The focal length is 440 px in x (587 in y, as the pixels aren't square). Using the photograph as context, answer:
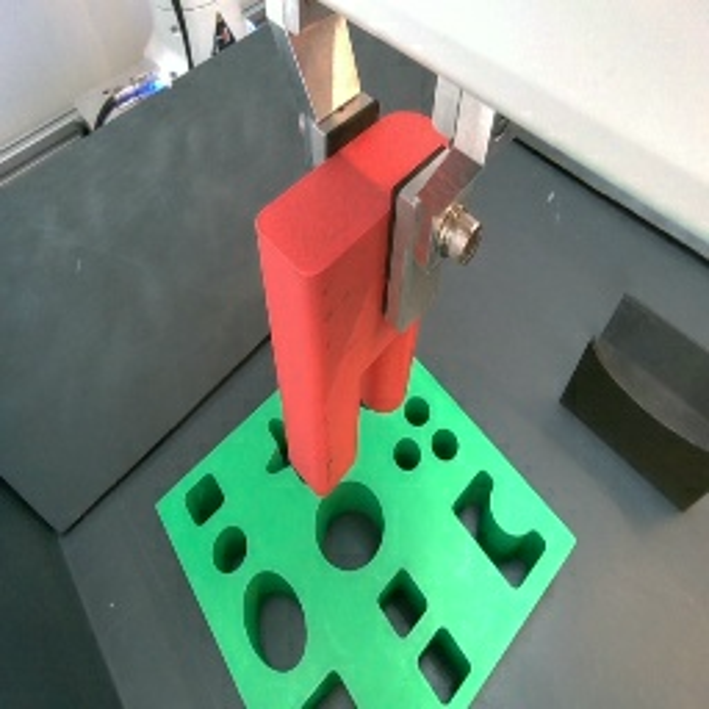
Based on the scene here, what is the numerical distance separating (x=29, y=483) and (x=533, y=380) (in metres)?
0.470

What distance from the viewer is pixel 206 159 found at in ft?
1.399

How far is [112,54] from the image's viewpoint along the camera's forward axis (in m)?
0.718

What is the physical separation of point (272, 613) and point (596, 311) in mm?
400

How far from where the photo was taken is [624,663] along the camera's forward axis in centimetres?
32.2

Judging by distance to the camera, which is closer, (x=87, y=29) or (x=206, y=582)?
(x=206, y=582)

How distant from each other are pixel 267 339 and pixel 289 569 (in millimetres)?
210

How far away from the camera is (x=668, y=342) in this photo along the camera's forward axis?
38.4 centimetres

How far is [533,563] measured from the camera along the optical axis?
0.339 metres

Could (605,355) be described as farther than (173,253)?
No

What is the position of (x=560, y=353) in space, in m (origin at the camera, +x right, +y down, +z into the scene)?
(0.222, -0.003, 0.446)

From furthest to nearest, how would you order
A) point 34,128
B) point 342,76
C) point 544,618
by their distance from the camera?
point 34,128
point 544,618
point 342,76

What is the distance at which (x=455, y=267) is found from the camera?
0.507 meters

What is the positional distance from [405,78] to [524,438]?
0.378 meters

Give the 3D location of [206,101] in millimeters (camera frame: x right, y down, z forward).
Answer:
(-137, -189, 424)

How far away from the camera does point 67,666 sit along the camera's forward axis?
311mm

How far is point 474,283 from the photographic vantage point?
494 mm

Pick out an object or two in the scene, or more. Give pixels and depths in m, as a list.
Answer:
- green board (444, 549): 0.318 m
